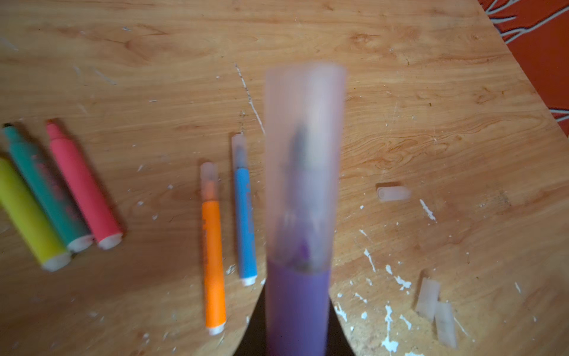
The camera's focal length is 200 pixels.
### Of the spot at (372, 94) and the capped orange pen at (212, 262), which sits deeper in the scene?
The spot at (372, 94).

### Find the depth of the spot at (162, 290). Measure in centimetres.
Around 16.6cm.

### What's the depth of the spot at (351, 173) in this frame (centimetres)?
Around 24.1cm.

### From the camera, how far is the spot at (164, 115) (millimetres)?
Around 210mm.

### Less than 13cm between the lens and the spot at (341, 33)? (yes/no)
No.

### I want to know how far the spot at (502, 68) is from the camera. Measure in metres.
Around 0.390m.

